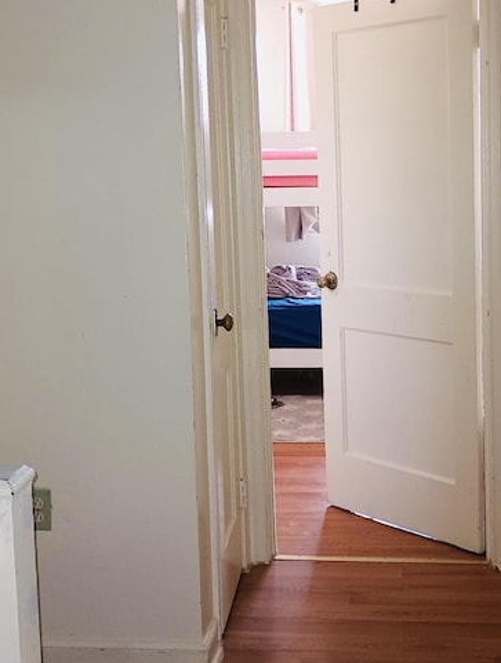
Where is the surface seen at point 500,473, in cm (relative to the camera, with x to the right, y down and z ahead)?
(87, 49, 331)

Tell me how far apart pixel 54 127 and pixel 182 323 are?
0.62 meters

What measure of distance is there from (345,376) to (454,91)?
1.23 metres

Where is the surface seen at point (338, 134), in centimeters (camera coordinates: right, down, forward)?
(34, -77, 368)

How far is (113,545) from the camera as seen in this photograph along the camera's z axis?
8.84ft

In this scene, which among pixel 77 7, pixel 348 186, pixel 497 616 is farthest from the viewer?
pixel 348 186

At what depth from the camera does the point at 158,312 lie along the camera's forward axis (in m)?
2.58

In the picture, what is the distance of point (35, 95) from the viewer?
2.52 metres

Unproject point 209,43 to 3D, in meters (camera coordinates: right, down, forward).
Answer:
(-0.13, -0.89, 2.92)

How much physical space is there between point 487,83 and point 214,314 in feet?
3.98

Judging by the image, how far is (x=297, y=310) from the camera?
5783 mm

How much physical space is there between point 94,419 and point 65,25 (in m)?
1.05

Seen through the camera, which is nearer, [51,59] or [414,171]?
[51,59]

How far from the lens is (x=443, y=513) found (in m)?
3.53

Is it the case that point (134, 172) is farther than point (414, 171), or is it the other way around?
point (414, 171)

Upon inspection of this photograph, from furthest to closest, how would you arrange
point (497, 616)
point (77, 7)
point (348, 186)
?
point (348, 186) > point (497, 616) > point (77, 7)

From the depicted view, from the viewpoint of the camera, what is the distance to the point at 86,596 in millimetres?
2728

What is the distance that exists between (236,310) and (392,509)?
1072 mm

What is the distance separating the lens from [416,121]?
11.1 ft

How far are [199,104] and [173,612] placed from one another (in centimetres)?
141

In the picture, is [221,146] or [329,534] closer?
[221,146]

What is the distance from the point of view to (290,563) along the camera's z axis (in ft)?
11.4

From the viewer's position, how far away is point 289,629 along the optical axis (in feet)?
9.74
